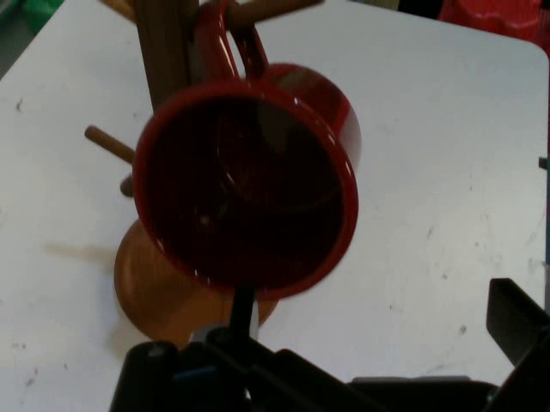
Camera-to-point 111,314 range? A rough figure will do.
approximately 44 centimeters
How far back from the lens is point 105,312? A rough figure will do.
approximately 44 centimeters
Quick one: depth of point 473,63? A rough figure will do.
approximately 63 centimeters
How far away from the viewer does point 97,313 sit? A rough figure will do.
approximately 44 centimeters
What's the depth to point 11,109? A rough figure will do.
approximately 56 centimeters
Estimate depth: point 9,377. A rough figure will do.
approximately 41 centimeters
